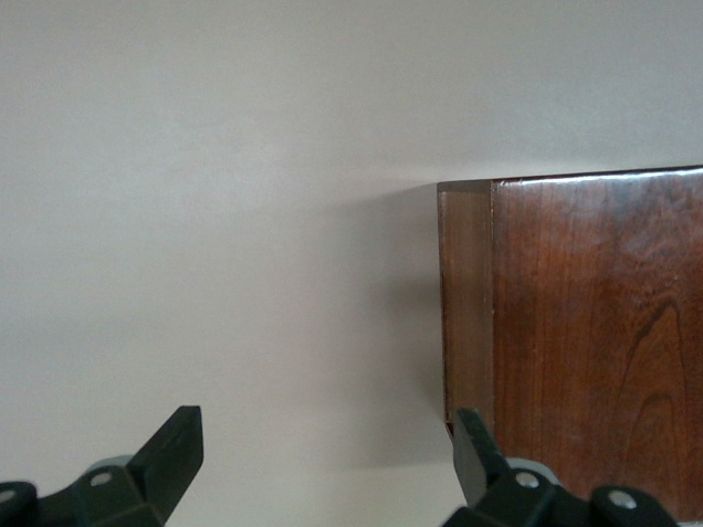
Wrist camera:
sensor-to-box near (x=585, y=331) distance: 38 cm
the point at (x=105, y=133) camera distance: 55 cm
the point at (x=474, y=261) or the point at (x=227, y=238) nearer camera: The point at (x=474, y=261)
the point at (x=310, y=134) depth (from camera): 55 cm
